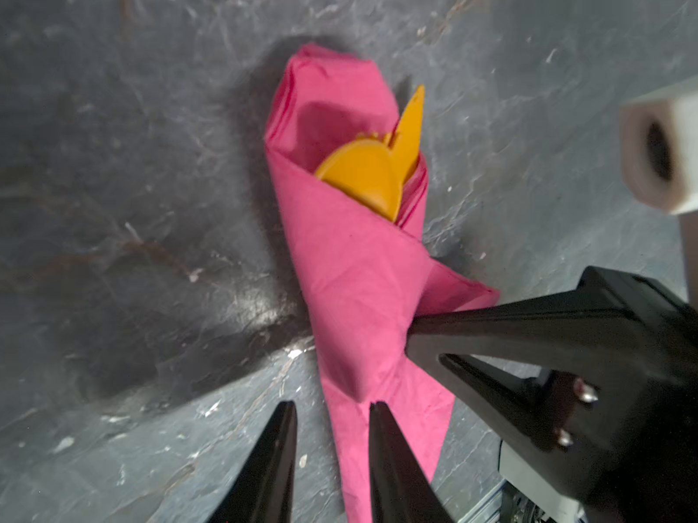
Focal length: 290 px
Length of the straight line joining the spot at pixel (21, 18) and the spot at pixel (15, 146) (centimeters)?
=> 2.4 centimetres.
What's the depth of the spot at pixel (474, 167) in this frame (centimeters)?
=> 13.9 centimetres.
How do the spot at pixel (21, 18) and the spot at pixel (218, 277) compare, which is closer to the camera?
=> The spot at pixel (21, 18).
